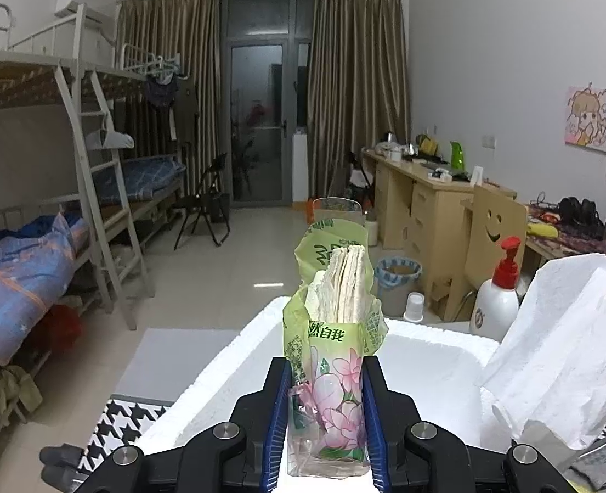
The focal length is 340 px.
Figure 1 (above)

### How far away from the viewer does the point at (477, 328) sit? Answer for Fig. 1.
33 cm

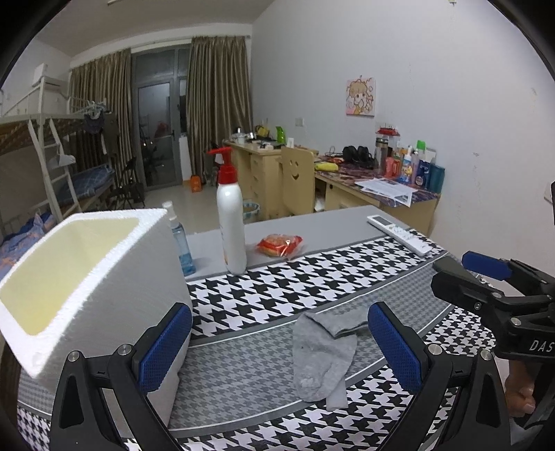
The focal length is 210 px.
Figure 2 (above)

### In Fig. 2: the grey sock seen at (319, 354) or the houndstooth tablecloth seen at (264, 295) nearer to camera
the grey sock

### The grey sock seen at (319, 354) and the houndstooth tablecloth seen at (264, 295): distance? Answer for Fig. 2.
13 cm

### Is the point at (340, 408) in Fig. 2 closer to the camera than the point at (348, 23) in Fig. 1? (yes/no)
yes

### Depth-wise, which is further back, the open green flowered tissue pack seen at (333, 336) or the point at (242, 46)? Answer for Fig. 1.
the point at (242, 46)

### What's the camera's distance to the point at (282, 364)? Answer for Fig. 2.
22 cm

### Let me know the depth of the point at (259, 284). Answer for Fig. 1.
222 cm

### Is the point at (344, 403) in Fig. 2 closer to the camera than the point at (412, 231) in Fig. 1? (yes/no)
yes

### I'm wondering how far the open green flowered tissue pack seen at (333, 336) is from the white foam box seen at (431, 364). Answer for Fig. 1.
15 cm

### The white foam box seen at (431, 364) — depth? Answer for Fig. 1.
21 cm

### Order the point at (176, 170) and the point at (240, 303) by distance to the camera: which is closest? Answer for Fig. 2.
the point at (240, 303)

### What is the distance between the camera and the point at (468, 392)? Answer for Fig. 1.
19 cm

